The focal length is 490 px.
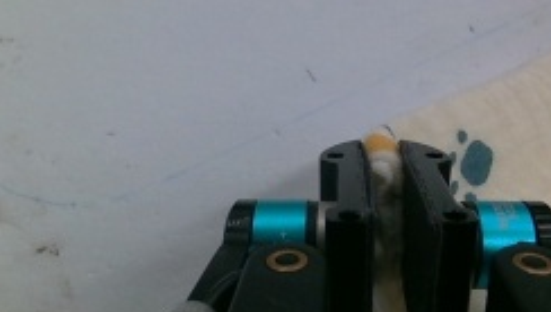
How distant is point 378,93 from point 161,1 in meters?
0.076

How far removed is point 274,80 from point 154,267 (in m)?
0.065

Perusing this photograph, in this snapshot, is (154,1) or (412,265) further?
(154,1)

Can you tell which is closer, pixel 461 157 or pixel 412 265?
pixel 412 265

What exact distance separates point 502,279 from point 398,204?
0.031 meters

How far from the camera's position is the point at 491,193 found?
0.348 feet

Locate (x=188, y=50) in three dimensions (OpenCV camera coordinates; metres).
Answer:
(-0.026, -0.032, 0.153)

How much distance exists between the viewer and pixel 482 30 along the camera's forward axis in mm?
171

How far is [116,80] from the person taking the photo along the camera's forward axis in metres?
0.145

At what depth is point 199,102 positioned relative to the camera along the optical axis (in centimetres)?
14.4

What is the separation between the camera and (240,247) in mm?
82

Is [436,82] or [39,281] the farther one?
[436,82]

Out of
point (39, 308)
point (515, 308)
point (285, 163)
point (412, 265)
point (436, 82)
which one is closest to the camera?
point (515, 308)

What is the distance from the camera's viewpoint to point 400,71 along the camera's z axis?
6.17 inches

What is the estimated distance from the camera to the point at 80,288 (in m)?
0.115

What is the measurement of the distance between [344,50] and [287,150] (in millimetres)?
43

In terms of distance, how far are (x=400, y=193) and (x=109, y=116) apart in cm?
8.4

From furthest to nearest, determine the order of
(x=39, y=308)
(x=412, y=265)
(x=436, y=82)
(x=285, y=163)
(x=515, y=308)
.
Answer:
(x=436, y=82), (x=285, y=163), (x=39, y=308), (x=412, y=265), (x=515, y=308)

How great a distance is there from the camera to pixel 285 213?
84mm

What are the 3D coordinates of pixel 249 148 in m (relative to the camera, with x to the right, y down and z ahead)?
(-0.007, -0.002, 0.137)

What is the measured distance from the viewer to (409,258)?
86 millimetres

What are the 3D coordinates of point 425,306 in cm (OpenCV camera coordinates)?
(2.4, 2.4, 7.6)

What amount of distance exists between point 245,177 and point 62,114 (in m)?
0.052
